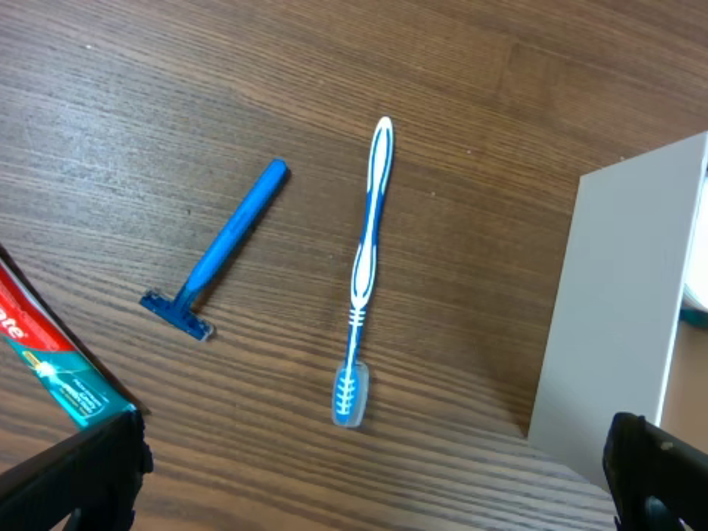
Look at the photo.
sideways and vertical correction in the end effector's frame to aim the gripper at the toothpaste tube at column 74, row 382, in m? 0.161 meters left / 0.094 meters down
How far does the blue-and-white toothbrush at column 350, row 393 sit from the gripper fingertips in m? 0.182 meters
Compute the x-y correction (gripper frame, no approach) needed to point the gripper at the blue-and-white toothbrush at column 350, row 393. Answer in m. 0.015 meters left / 0.112 meters down
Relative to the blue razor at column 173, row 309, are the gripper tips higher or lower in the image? lower
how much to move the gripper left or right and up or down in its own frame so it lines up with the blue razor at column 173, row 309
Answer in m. 0.112 meters left / 0.065 meters down
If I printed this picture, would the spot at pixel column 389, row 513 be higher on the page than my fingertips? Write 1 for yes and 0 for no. 0
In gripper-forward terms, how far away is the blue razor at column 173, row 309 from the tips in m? 0.155 meters
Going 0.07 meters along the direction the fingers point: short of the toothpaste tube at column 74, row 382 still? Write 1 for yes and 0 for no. 1
